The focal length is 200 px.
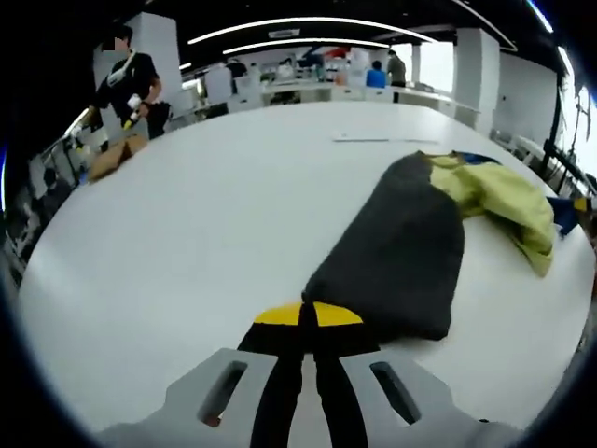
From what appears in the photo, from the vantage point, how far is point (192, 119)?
2.076m

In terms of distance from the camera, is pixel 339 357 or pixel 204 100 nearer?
pixel 339 357

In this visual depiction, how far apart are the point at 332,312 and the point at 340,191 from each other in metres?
0.179

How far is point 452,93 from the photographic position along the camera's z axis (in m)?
2.915

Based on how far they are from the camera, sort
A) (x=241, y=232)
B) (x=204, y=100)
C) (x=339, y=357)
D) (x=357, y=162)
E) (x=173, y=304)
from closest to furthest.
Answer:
(x=339, y=357) → (x=173, y=304) → (x=241, y=232) → (x=357, y=162) → (x=204, y=100)

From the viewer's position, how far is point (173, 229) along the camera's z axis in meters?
0.221

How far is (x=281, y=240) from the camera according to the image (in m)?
0.196

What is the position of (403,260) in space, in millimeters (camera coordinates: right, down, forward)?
(73, 30, 135)

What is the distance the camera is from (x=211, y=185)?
29.6 centimetres

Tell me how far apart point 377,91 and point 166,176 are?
239.8 cm

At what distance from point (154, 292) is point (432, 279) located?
0.256 m

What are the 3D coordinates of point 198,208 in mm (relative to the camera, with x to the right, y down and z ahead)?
(-154, -17, 250)

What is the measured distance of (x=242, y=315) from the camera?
138 mm

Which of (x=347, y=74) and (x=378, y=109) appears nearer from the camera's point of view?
(x=378, y=109)

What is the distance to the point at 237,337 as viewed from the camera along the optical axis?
123 mm

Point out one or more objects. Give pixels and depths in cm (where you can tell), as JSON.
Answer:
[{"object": "broad white table", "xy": [205, 215], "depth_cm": 23.7}, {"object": "person standing", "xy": [126, 89]}]

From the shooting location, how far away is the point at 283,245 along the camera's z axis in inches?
7.52

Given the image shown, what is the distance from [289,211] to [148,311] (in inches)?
7.64
